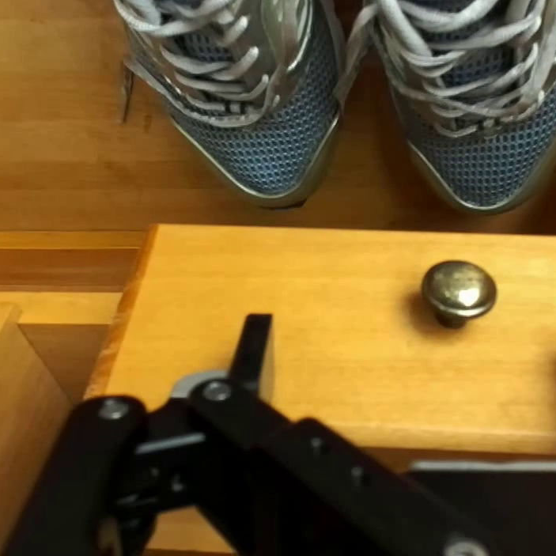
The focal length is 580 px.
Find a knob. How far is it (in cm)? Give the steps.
Location: (459, 292)
Endpoints: (430, 304), (489, 274)
Apparent size = sqrt((489 - 430)^2 + (304 - 274)^2) = 66 px
Physical size: about 1.9 cm
Distance = focal length * physical size / apparent size = 580 * 1.9 / 66 = 16.7 cm
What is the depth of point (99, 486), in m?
0.088
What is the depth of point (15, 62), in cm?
34.1
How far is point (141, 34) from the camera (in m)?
0.222
